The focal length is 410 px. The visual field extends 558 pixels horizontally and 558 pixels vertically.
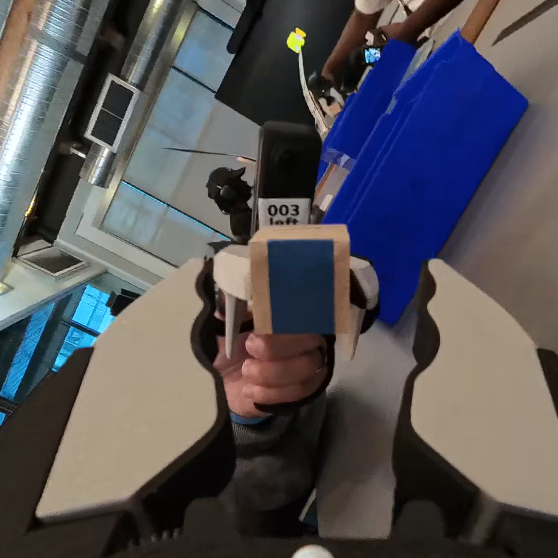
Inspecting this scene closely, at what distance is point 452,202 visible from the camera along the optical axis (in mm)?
404

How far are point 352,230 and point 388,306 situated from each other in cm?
9.1

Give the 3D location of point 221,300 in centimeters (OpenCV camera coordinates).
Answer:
(-3.3, 1.4, 25.4)

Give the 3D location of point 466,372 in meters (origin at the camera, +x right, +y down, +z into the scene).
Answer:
(0.039, 0.019, 0.079)

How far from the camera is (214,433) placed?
71 millimetres

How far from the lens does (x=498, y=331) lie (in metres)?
0.089

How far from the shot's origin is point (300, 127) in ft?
0.943

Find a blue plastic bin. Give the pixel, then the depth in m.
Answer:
(426, 205), 0.401 m

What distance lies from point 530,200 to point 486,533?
0.314m

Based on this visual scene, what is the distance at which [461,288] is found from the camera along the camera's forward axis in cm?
10.4

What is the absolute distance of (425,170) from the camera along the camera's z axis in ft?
1.293

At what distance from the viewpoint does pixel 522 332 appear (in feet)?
0.289

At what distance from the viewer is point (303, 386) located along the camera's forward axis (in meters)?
0.277

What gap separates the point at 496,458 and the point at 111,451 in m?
0.063
